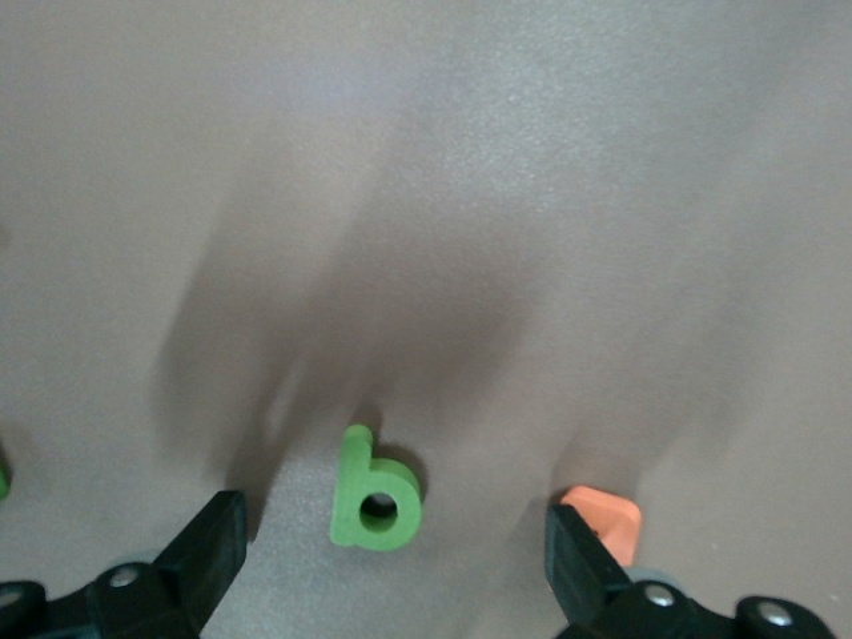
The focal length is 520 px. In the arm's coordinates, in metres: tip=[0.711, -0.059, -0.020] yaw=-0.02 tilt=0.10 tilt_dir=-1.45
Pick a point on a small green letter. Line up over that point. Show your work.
Small green letter: pixel (365, 475)
Where the gripper would land: (397, 520)
Gap right in the picture: about -0.007 m
Gap up in the picture: about 0.026 m
Picture right, in the arm's axes = (cos(yaw), sin(yaw)) = (cos(-0.02), sin(-0.02)) = (1.000, -0.020)
Picture up, in the arm's axes = (-sin(yaw), cos(yaw)) = (0.020, 1.000)
Move = gap right * picture right + gap up * picture up = -0.007 * (1.000, -0.020) + 0.026 * (0.020, 1.000) = (-0.006, 0.026) m
Target = tip + move = (0.711, -0.059) + (-0.006, 0.026) = (0.705, -0.033) m
Length of the move = sqrt((-0.006)^2 + 0.026^2) = 0.027 m
Lined up before moving (within 0.02 m)? 0.027 >= 0.02, so no
